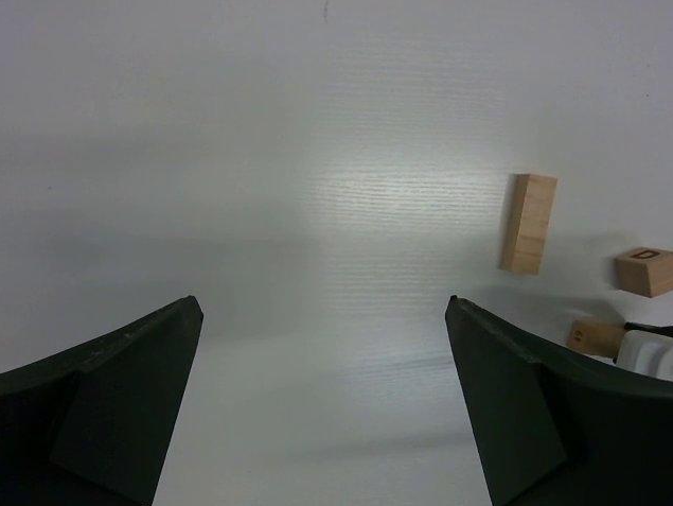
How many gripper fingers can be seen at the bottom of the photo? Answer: Two gripper fingers can be seen.
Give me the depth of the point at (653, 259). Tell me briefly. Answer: Along the camera's viewing axis, the point at (653, 259) is 322 millimetres out.
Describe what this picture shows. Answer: Two dark gripper fingers reach over a pale surface, with a few wooden blocks and part of a white object towards the right side.
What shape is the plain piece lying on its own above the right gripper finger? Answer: It is a long, narrow rectangular block.
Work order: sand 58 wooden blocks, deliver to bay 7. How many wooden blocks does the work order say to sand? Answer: The work order says to sand 58 wooden blocks.
